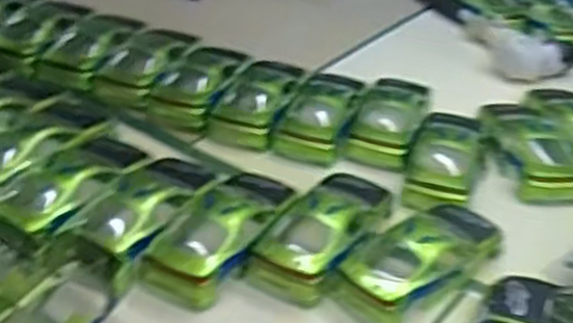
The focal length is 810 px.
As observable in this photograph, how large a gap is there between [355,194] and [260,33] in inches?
11.22

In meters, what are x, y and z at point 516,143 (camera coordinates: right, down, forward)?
(0.178, -0.014, 0.621)

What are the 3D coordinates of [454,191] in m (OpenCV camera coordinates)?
(0.119, 0.021, 0.571)

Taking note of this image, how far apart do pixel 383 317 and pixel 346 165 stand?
17.1cm

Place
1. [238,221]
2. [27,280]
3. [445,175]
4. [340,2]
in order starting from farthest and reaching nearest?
[340,2] → [445,175] → [238,221] → [27,280]

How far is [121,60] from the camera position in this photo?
68.2 cm

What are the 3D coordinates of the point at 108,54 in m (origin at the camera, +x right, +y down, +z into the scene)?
(-0.145, -0.087, 0.682)

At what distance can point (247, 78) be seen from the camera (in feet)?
2.188

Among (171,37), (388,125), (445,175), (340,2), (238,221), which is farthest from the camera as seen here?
(340,2)

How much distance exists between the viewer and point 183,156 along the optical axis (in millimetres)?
592

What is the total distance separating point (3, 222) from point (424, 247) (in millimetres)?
247

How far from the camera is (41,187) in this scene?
0.534m

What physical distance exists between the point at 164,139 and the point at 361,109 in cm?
15.5

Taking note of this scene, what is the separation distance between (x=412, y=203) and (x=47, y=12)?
1.212ft

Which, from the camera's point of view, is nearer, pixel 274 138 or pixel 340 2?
pixel 274 138

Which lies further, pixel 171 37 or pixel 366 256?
pixel 171 37

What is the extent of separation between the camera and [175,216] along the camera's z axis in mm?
518

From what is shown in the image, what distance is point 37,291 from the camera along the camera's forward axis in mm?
449

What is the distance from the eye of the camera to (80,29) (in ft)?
2.376

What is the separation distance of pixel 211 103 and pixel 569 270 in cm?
29.6

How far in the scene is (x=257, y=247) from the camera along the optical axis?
0.495 metres

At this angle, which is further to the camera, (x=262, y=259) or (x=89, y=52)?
(x=89, y=52)

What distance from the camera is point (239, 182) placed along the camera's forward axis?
560 mm
